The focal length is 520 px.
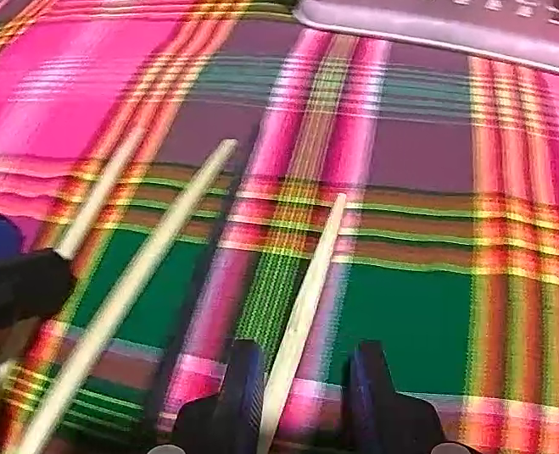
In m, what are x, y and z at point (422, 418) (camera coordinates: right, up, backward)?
(0.027, -0.036, -0.091)

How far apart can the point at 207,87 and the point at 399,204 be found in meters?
0.097

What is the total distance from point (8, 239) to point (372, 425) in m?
0.133

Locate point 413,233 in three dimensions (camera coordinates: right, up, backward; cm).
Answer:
(3.9, -0.2, -15.1)

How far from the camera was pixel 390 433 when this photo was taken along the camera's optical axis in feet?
0.286

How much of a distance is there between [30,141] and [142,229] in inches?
3.21

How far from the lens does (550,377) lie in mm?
117

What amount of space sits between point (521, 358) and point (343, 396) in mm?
47

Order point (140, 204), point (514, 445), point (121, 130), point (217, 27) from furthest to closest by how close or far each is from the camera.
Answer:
point (217, 27) > point (121, 130) > point (140, 204) > point (514, 445)

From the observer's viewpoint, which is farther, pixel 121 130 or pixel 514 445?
pixel 121 130

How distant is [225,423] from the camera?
8.9 centimetres

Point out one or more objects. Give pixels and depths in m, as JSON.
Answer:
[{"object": "wooden chopstick", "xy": [310, 295], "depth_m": 0.142}]

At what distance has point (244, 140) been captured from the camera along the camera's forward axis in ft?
0.608

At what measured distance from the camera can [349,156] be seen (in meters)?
0.174

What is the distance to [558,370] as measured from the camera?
0.117 meters

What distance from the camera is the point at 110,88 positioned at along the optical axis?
21.8 cm

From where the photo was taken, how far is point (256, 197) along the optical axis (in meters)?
0.167

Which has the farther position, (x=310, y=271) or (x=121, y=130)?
(x=121, y=130)
